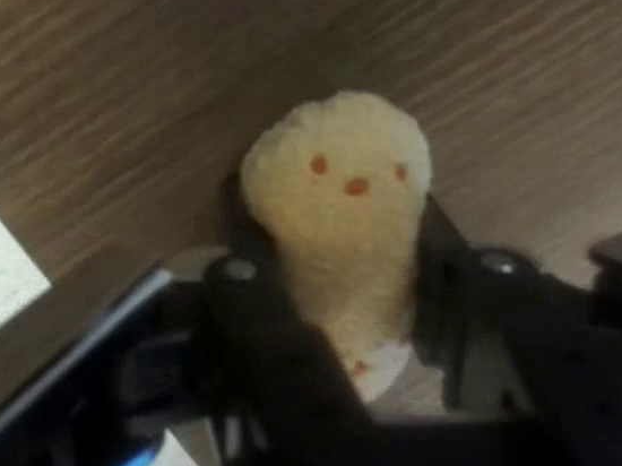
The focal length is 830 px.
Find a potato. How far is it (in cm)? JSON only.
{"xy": [342, 219], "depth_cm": 15.1}
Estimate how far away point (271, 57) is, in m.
0.168
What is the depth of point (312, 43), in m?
0.168
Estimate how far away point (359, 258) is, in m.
0.151
